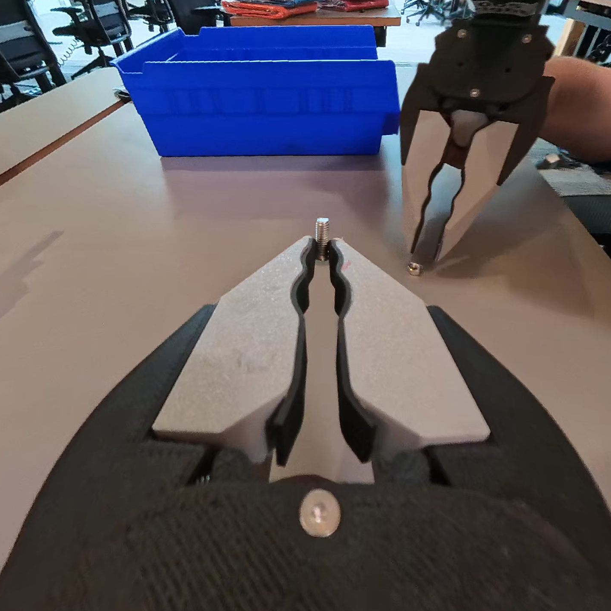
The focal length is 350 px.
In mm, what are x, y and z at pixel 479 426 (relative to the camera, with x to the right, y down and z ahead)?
(33, 22, 66)

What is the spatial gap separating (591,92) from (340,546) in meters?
0.40

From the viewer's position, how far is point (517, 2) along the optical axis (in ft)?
0.55

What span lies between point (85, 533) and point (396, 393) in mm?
56

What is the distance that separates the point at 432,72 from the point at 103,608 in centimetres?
28.6

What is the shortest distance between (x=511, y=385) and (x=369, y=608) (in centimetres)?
5.0

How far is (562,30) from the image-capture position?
3103mm

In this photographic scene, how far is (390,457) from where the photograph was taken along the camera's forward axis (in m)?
0.07

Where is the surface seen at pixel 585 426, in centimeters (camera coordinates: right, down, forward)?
(14.5, 6.1, 17.7)

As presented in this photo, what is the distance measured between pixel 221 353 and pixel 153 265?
0.22 metres

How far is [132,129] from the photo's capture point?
477 millimetres

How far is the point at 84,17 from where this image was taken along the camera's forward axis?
3.10 metres

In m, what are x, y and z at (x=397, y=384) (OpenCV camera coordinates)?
(0.020, 0.016, 0.074)

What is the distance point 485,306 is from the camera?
9.15 inches

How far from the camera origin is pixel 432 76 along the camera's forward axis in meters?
0.22

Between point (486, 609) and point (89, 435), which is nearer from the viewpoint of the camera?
point (486, 609)

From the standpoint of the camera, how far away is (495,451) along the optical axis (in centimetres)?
6.3

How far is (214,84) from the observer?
33.5 centimetres

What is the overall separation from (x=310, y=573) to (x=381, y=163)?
1.305 ft

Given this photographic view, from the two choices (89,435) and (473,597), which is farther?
(89,435)
